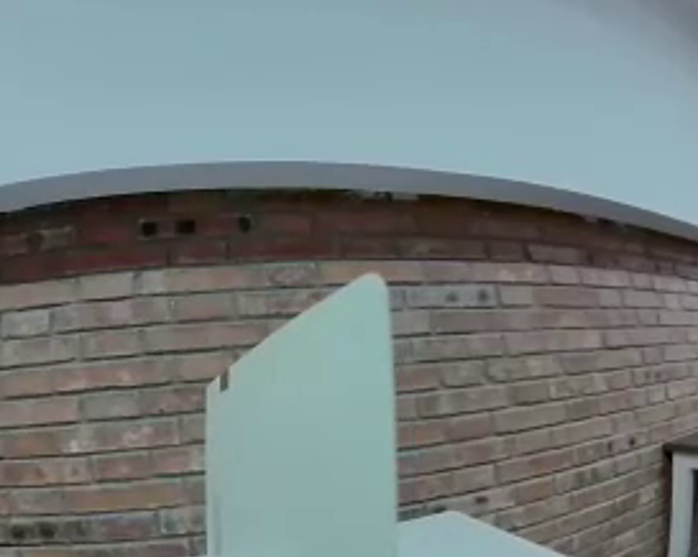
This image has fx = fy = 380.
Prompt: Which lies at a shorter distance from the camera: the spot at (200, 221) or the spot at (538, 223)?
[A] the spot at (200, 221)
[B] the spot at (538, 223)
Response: A

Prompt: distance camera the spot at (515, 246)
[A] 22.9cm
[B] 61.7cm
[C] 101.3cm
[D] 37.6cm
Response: C

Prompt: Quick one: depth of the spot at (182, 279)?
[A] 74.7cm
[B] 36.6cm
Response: A

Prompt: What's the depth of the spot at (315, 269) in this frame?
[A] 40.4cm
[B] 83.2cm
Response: B

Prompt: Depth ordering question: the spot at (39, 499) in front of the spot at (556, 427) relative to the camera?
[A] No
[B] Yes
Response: B

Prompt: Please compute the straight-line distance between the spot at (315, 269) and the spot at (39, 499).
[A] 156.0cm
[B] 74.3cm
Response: B

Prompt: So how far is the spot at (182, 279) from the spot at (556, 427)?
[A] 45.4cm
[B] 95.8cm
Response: B

